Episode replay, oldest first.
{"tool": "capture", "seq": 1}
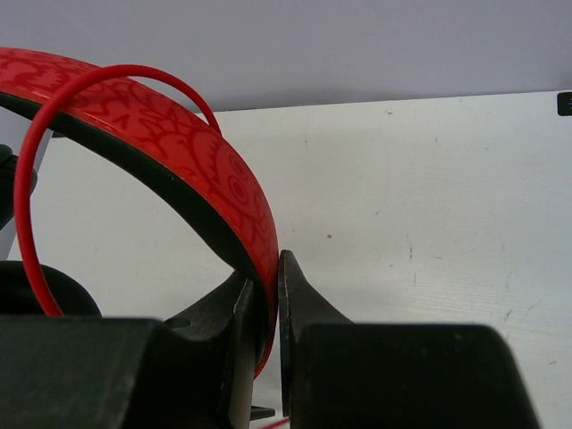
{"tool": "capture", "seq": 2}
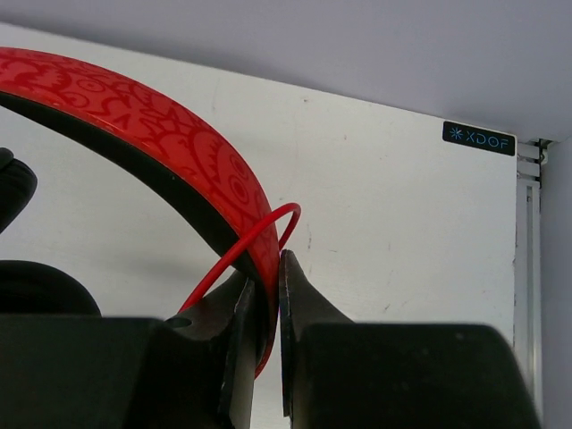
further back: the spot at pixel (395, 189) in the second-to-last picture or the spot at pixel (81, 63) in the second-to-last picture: the spot at pixel (395, 189) in the second-to-last picture
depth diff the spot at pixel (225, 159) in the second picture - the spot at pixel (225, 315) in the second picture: 2.4 cm
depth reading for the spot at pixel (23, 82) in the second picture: 8.4 cm
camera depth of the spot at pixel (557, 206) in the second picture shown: 49.4 cm
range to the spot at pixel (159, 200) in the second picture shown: 46.1 cm
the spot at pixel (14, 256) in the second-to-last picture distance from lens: 75.2 cm
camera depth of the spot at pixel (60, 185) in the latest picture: 46.0 cm
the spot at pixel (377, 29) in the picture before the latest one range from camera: 41.7 cm
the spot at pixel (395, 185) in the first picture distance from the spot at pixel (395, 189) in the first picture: 0.5 cm
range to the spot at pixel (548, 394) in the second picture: 43.7 cm
